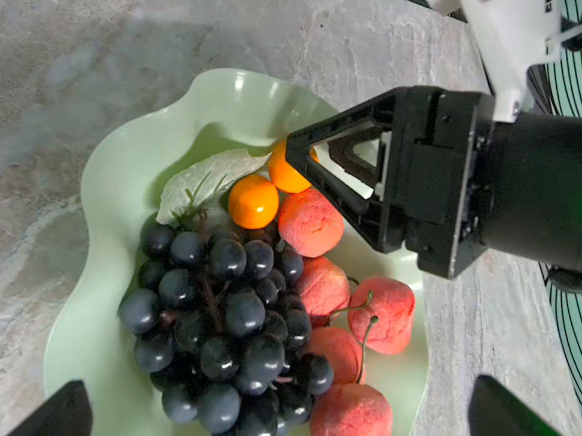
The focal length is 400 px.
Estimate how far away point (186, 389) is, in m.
0.18
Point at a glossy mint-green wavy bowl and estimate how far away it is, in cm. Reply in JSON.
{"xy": [236, 109], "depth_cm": 22.6}
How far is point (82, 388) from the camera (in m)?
0.09
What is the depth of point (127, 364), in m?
0.18
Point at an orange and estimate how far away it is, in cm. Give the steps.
Pixel: (252, 204)
Edges: (228, 201), (279, 201)
Apparent size = 279 - 228 = 51 px
Real size ≈ 3.1 cm
Distance from the camera = focal length · real size / apparent size = 400 · 3.1 / 51 = 24.3 cm
